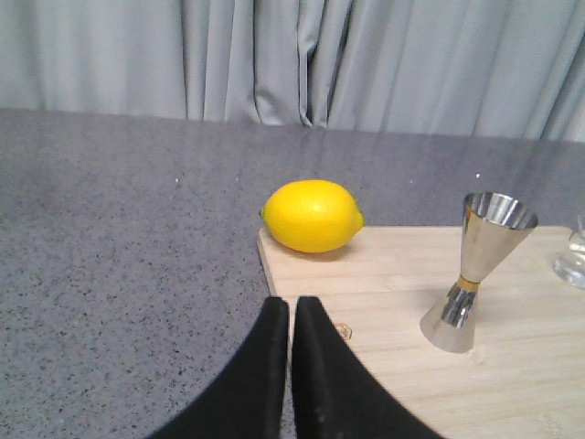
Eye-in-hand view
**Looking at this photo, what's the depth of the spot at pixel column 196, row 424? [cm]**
Approximately 6.2 cm

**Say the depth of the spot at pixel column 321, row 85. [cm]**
Approximately 71.3 cm

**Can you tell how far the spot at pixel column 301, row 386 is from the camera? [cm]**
Approximately 9.1 cm

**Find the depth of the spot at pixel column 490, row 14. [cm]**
Approximately 73.8 cm

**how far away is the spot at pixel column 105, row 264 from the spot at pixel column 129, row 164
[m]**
Approximately 0.190 m

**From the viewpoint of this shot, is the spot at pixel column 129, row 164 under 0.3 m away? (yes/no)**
No

